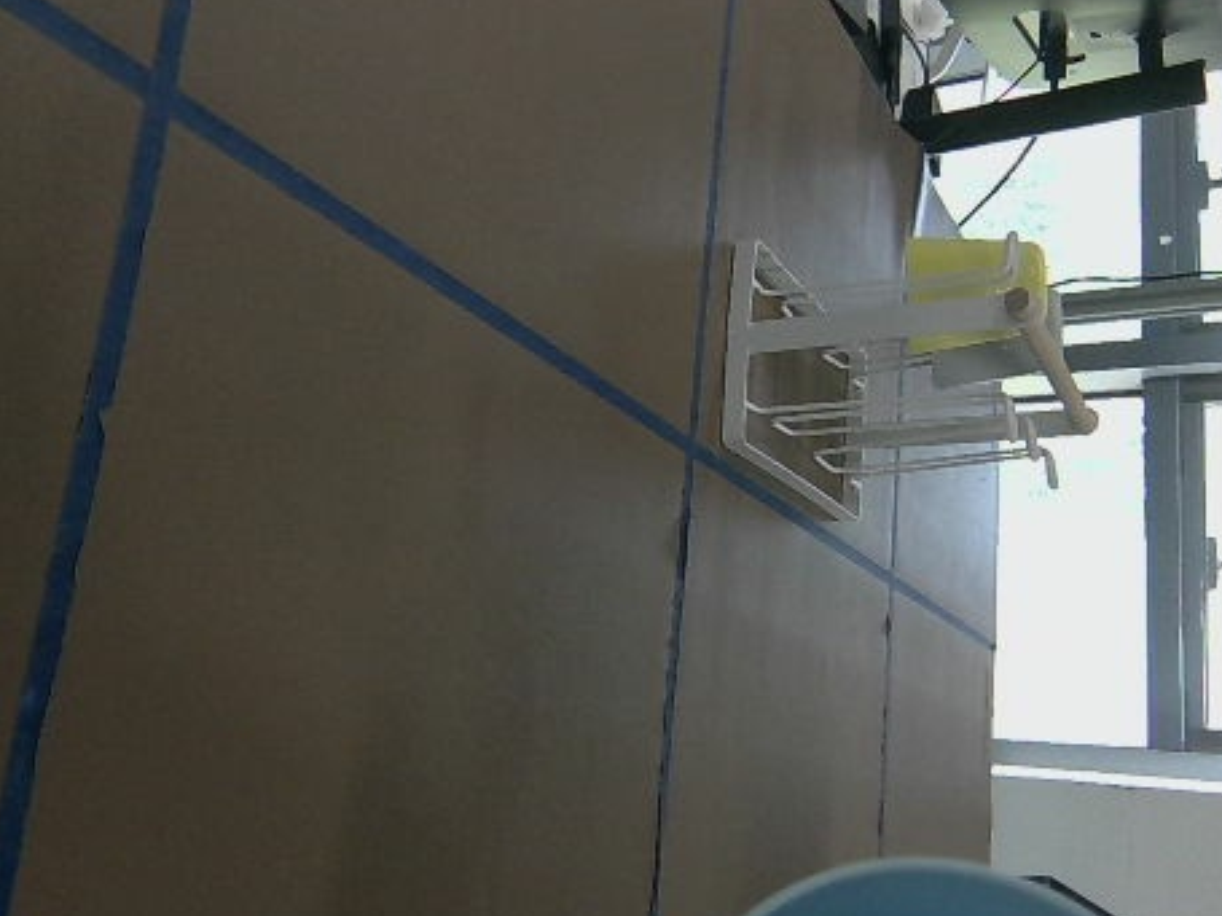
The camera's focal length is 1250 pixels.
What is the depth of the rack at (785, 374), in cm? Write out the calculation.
Actual size ≈ 21.2 cm
Opposite edges: (725, 381), (1071, 374)
Apparent size = √((1071 - 725)² + (381 - 374)²) = 346 px
Depth = focal length · actual size / apparent size = 1250 · 21.2 / 346 = 76.6 cm
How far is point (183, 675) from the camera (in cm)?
38.5
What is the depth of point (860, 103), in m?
1.008
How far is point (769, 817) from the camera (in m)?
0.792
